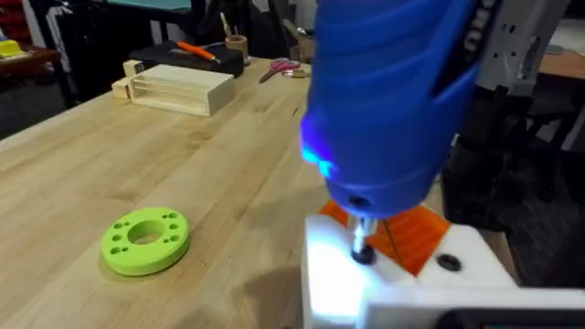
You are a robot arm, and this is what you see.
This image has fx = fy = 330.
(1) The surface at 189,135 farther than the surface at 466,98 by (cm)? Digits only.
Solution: 47.6
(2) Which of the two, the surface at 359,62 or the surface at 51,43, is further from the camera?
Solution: surface at 51,43
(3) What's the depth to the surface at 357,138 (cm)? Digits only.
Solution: 11.0
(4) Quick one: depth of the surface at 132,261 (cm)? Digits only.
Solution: 32.6
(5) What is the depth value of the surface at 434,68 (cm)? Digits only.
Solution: 9.7
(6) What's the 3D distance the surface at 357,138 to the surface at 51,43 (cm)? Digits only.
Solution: 272.0
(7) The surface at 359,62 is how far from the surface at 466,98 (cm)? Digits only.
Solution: 3.9
